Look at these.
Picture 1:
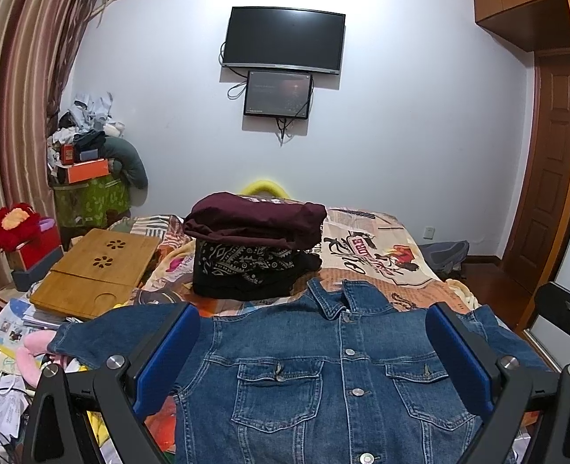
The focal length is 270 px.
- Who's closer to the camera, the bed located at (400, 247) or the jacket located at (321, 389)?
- Of the bed located at (400, 247) and the jacket located at (321, 389), the camera is closer to the jacket.
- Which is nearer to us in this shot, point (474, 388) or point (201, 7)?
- Out of point (474, 388) and point (201, 7), closest to the camera is point (474, 388).
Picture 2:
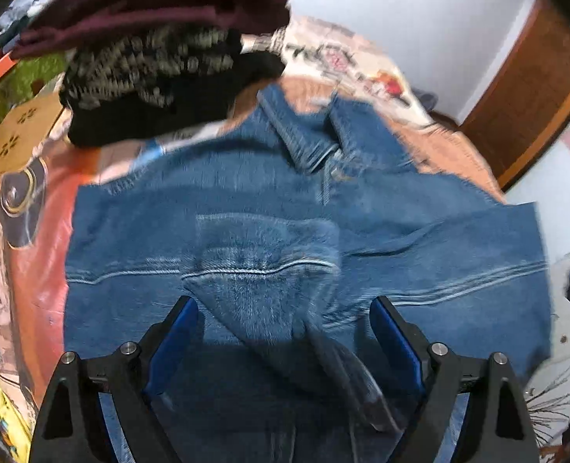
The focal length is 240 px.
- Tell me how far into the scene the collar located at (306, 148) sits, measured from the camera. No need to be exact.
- The camera is separated from the collar located at (306, 148) by 8 inches.
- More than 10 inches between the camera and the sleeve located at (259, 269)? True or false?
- false
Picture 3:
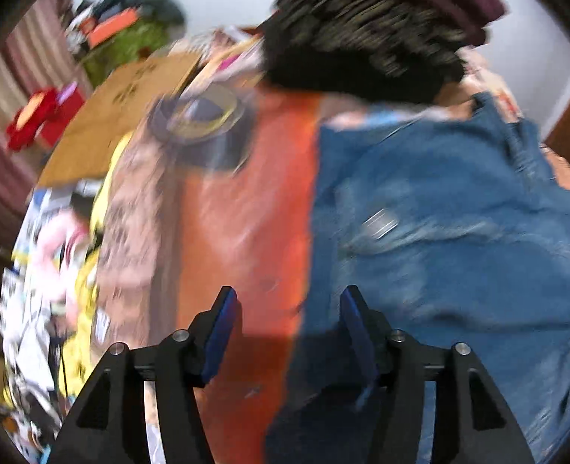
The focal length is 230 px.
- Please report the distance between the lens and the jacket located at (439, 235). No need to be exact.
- The z-distance from the camera to the jacket located at (439, 235) is 5 inches.
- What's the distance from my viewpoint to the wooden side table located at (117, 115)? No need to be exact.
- Seen from the camera, the wooden side table located at (117, 115) lies at a depth of 13 inches.
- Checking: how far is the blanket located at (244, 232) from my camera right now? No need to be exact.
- In this image, the depth of the blanket located at (244, 232) is roughly 6 inches.
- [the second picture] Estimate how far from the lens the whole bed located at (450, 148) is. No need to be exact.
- The camera is separated from the whole bed located at (450, 148) by 13 inches.
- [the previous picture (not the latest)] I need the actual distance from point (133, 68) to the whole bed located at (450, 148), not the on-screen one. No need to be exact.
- A straight line from point (133, 68) to the whole bed located at (450, 148) would be 18 inches long.
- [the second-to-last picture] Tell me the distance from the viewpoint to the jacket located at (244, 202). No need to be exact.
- From where the picture was taken, the jacket located at (244, 202) is about 7 inches away.
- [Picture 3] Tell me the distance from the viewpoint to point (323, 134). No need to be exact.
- The picture puts point (323, 134) at a depth of 7 inches.
